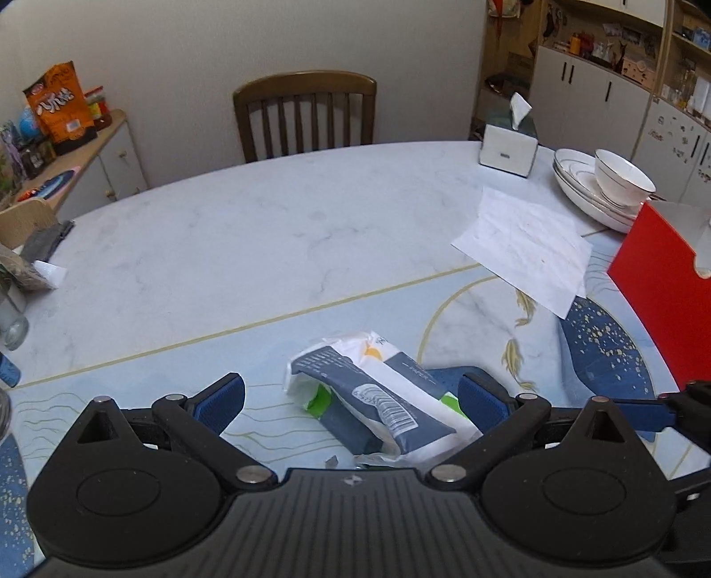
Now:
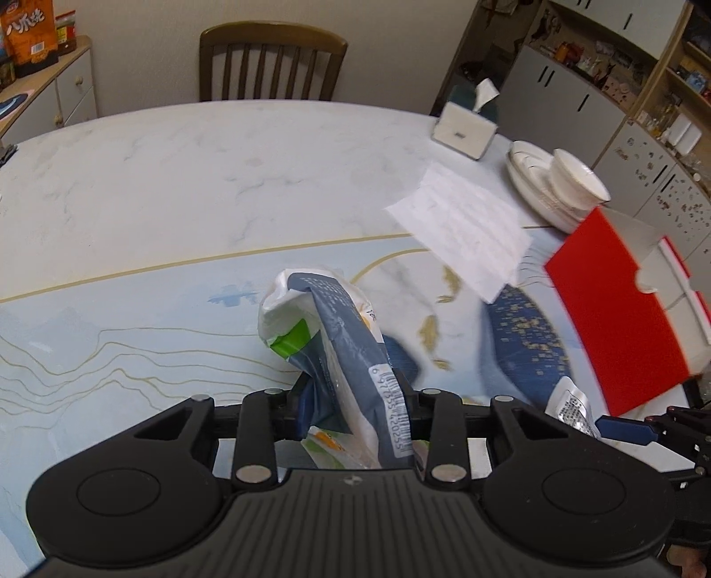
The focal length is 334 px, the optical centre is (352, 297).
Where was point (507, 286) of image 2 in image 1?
[576, 298]
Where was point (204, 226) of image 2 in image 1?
[282, 283]
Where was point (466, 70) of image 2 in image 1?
[491, 84]
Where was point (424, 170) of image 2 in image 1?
[479, 197]
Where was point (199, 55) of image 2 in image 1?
[236, 115]
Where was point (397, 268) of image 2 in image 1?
[473, 299]
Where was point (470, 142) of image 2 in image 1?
[516, 160]
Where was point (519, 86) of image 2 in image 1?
[545, 89]
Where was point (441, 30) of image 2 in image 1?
[460, 51]
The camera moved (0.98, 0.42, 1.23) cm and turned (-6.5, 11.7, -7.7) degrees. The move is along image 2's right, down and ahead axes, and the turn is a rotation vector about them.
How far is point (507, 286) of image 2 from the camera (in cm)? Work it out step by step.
Same point in image 1: (576, 298)
Lens distortion: too large to triangulate
Estimated depth ~ 32.3 cm
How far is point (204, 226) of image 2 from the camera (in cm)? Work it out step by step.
Same point in image 1: (282, 283)
Lens distortion: too large to triangulate
Estimated depth ~ 26.8 cm
